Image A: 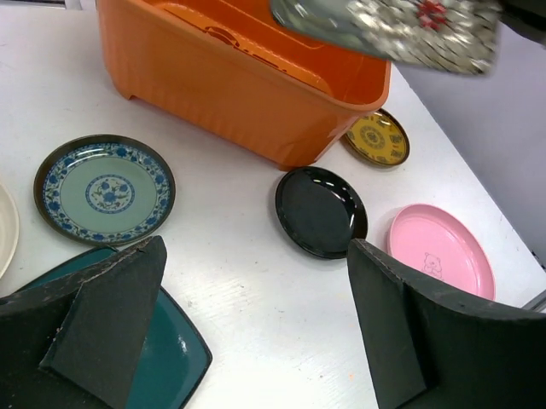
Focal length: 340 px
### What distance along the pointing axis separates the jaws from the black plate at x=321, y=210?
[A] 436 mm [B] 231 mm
B

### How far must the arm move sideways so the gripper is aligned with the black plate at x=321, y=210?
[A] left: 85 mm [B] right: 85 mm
B

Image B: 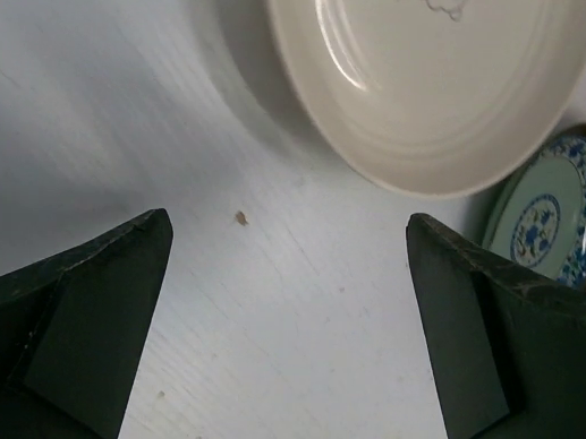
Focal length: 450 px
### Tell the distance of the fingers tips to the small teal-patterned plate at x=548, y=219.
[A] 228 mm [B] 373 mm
A

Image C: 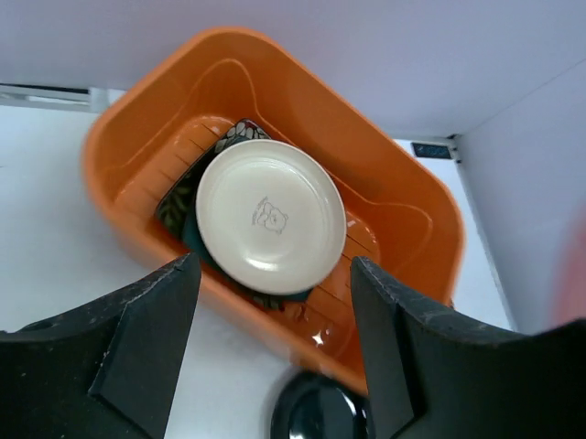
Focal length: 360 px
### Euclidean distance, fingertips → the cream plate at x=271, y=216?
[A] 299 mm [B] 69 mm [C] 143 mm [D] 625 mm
A

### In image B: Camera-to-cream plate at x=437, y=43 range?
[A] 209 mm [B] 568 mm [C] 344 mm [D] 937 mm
A

